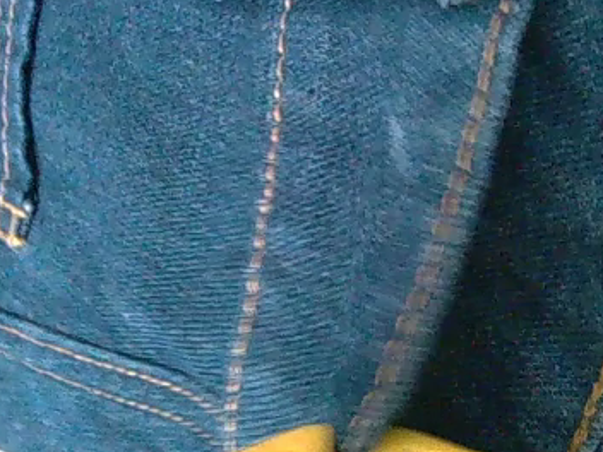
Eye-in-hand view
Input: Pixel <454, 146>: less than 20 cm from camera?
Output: yes
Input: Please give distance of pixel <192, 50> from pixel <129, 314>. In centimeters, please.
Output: 5.2 cm
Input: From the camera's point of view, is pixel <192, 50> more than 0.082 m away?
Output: yes
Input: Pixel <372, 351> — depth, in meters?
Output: 0.101 m
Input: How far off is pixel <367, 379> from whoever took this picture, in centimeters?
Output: 10.0 cm
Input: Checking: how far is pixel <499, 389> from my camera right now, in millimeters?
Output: 95 mm
